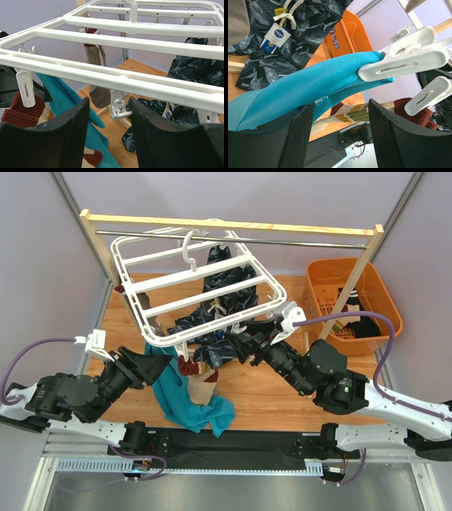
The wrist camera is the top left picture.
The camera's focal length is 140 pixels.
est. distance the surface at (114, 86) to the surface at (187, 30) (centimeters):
16.8
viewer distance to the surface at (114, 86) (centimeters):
11.6
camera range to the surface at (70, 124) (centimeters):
7.9
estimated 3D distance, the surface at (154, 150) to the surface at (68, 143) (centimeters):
4.3
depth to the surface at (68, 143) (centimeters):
6.9
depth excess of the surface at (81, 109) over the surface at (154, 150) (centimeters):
4.5
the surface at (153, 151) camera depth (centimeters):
6.3
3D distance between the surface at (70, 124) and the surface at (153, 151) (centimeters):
4.7
